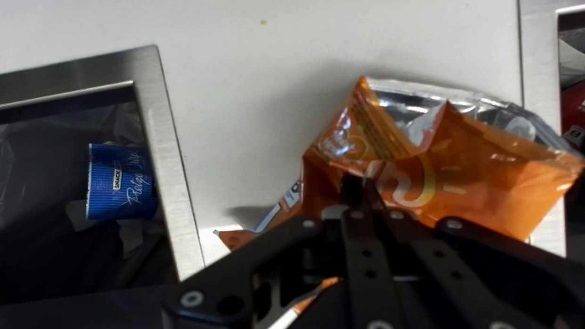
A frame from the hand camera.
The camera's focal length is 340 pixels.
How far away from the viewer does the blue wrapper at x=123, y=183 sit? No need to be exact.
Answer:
17 inches.
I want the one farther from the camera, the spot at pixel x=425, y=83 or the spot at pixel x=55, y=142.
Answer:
The spot at pixel x=55, y=142.
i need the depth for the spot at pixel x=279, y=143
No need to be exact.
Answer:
7 inches.
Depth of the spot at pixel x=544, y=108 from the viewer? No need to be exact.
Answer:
7 inches.
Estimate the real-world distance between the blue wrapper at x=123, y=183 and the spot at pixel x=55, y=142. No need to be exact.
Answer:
5 inches.
